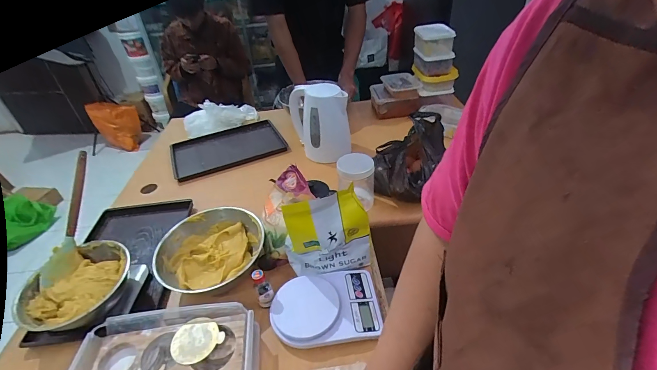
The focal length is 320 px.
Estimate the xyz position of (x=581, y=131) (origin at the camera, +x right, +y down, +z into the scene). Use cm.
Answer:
(14.2, -3.0, 17.8)

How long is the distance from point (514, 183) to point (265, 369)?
0.514m

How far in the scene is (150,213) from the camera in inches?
34.56

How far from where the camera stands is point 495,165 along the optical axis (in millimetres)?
220

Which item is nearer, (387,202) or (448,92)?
(387,202)

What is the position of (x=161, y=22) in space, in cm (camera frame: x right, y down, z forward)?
(-118.0, -115.1, 225.1)

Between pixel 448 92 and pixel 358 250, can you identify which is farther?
pixel 448 92

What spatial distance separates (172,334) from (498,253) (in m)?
0.588

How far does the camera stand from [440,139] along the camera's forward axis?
84.3 cm

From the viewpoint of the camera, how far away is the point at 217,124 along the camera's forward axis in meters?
1.232

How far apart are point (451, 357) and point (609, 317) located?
93 millimetres

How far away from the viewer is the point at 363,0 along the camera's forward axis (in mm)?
1475

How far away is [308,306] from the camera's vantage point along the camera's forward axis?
585mm

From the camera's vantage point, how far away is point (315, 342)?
54.6 centimetres

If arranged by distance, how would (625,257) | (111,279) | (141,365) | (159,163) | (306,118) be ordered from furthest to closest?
1. (159,163)
2. (306,118)
3. (111,279)
4. (141,365)
5. (625,257)

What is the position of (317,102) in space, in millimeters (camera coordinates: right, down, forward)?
(-31, -234, 908)

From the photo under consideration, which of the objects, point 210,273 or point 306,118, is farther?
point 306,118

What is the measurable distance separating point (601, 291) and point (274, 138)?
3.663ft

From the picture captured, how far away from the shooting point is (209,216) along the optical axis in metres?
0.742

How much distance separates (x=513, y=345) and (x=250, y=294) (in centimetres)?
52.9

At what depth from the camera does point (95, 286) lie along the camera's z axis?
60.5 centimetres

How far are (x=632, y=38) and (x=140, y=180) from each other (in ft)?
3.632

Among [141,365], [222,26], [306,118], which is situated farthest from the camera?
[222,26]
